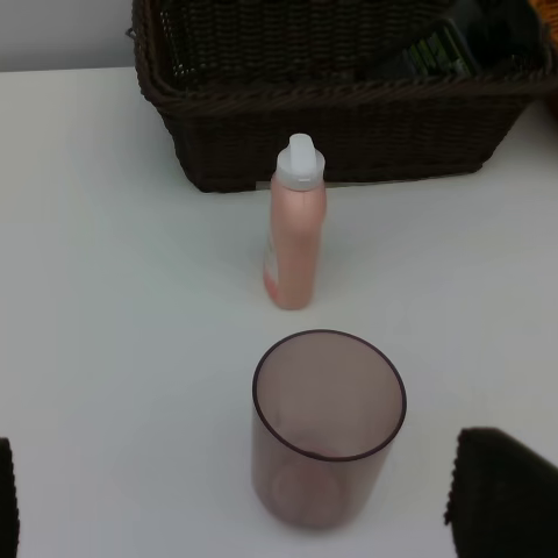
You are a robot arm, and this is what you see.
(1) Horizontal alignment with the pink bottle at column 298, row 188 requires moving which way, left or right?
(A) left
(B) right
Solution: (B)
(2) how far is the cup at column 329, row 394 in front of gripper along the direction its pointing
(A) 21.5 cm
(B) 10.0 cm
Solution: (A)
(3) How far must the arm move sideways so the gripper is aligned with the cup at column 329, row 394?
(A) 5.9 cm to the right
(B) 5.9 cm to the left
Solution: (A)
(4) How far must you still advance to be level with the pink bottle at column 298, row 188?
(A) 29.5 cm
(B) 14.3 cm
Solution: (A)
